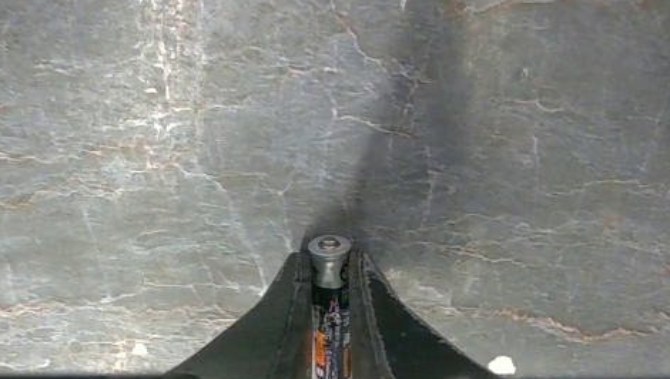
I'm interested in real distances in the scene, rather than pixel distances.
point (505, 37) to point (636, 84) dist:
30 mm
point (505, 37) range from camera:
129 mm
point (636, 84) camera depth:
131 mm
